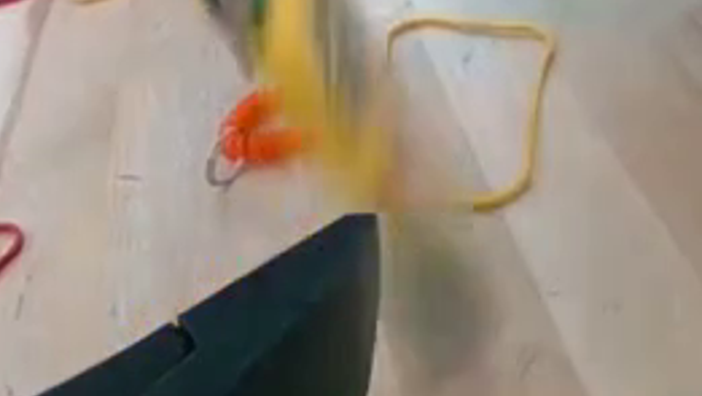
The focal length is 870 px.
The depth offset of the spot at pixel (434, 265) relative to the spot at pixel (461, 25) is -113 millimetres.
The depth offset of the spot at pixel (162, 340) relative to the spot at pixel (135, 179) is -294 millimetres.
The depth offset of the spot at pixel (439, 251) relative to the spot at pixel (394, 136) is -56 millimetres.
